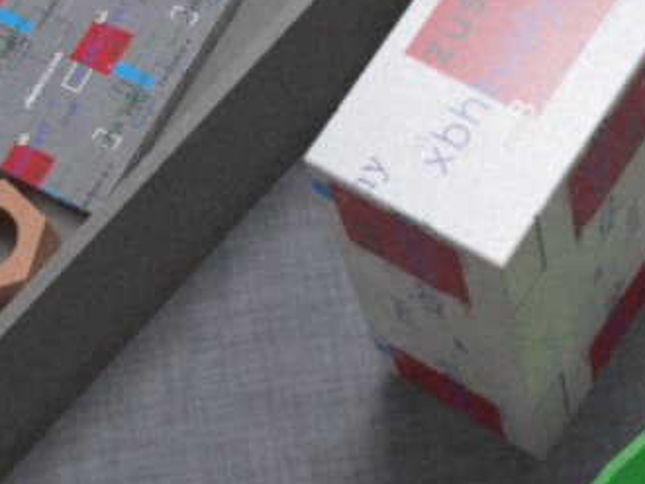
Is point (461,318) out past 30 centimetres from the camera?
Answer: Yep
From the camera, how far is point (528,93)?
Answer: Roughly 54.4 centimetres
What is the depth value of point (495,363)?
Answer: Roughly 61.0 centimetres
